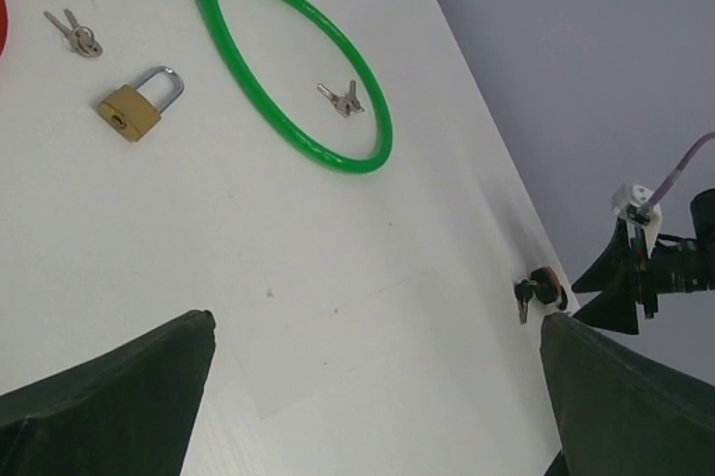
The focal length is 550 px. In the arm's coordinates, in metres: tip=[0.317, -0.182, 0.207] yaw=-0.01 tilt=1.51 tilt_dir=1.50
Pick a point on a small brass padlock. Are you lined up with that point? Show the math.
Small brass padlock: pixel (124, 109)
Where the gripper would land if lowered straight down: (85, 450)
Gap right in the picture ≈ -0.043 m, ignoring height (the point only appears right of the landing spot because of the viewpoint)
Gap up in the picture ≈ 0.197 m
Picture right, in the arm's axes = (cos(yaw), sin(yaw)) = (cos(-0.01), sin(-0.01)) = (1.000, -0.010)
Picture up, in the arm's axes = (-sin(yaw), cos(yaw)) = (0.010, 1.000)
Move = gap right · picture right + gap up · picture up = -0.043 · (1.000, -0.010) + 0.197 · (0.010, 1.000) = (-0.041, 0.197) m
Target = tip + move = (0.317, -0.182) + (-0.041, 0.197) = (0.276, 0.015) m
Distance to move = √((-0.041)² + 0.197²) = 0.201 m
Lined up (within 0.02 m)? 0.201 ≥ 0.02, so no
